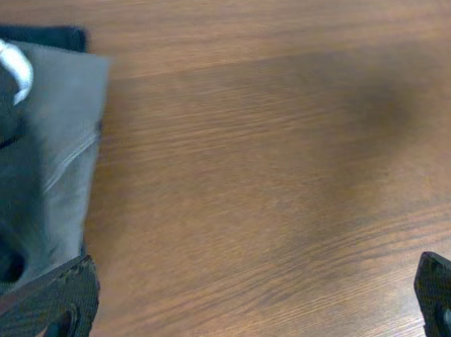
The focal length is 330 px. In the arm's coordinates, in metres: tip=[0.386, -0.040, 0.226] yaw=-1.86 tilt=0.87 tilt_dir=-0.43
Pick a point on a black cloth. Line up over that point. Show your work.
Black cloth: at (66, 37)
Going straight down, the gripper lands at: (216, 288)
Gap right in the picture ≈ -0.177 m
Gap up in the picture ≈ 0.249 m
Picture right, in the arm's axes = (cos(yaw), sin(yaw)) = (cos(-1.86), sin(-1.86)) = (-0.285, -0.958)
Picture up, in the arm's axes = (-sin(yaw), cos(yaw)) = (0.958, -0.285)
Move = gap right × picture right + gap up × picture up = -0.177 × (-0.285, -0.958) + 0.249 × (0.958, -0.285) = (0.289, 0.099) m
Goal = tip + move = (0.386, -0.040) + (0.289, 0.099) = (0.675, 0.059) m
Length of the move = √(0.289² + 0.099²) = 0.305 m
Lined up before moving (within 0.02 m)? 0.305 ≥ 0.02, so no
